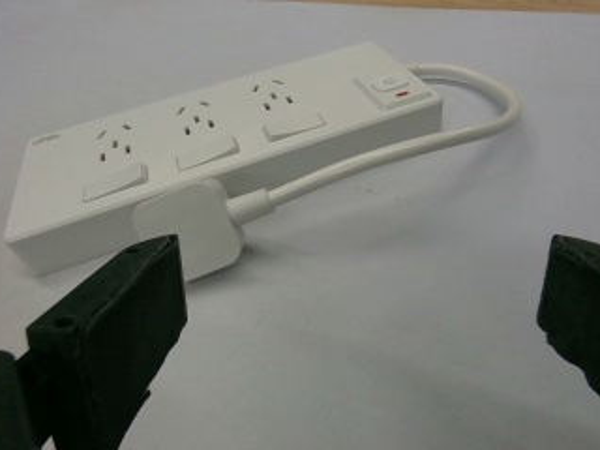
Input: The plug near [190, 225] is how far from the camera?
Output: The plug near [190, 225] sits about 16.0 centimeters away.
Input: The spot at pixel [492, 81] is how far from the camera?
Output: The spot at pixel [492, 81] sits about 23.0 centimeters away.
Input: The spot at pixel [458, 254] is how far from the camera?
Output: The spot at pixel [458, 254] sits about 16.3 centimeters away.
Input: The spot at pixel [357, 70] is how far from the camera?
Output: The spot at pixel [357, 70] sits about 23.4 centimeters away.
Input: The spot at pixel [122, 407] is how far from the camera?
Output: The spot at pixel [122, 407] sits about 7.1 centimeters away.
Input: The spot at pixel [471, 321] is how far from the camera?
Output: The spot at pixel [471, 321] sits about 14.1 centimeters away.
